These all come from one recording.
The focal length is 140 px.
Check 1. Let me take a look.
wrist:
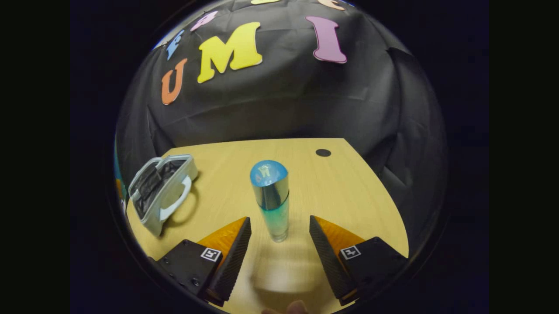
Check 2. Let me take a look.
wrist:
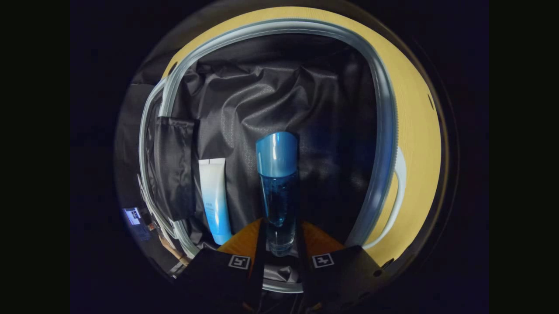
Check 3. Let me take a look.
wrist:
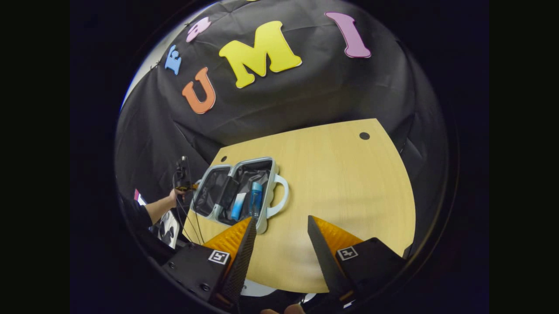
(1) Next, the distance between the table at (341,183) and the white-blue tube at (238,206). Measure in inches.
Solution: I'd say 15.1 in.
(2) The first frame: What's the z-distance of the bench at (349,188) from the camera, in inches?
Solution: It's 12.1 in away.
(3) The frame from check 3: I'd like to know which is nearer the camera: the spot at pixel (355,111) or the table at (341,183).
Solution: Closer: the table at (341,183)
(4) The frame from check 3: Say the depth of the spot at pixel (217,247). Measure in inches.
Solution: 3.1 in from the camera.
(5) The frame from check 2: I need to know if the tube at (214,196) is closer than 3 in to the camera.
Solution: No
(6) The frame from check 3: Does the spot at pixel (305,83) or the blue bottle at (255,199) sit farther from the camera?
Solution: The spot at pixel (305,83) is further.
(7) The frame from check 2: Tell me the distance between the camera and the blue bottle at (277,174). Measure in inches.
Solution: About 4.1 in.
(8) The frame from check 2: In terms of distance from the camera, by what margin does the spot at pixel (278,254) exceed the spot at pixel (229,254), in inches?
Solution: by 2.4 in
